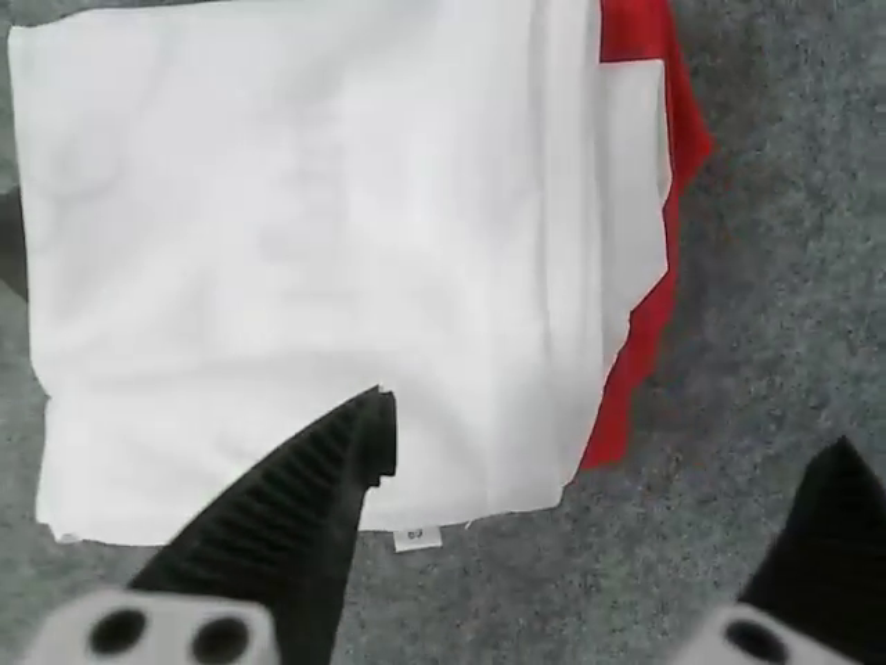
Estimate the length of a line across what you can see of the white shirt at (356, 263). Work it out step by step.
Real span ≈ 17.4 cm
Edges: (28, 281), (664, 248)
Apparent span = sqrt((664 - 28)^2 + (281 - 248)^2) = 637 px
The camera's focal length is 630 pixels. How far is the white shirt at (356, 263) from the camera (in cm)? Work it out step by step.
Depth = focal length * real span / apparent span = 630 * 17.4 / 637 = 17.2 cm
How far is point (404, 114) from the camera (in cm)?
15.9
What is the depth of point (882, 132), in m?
0.217
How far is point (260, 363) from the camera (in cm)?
17.0
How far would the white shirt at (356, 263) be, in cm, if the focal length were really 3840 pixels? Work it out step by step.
Depth = focal length * real span / apparent span = 3840 * 17.4 / 637 = 104.9 cm
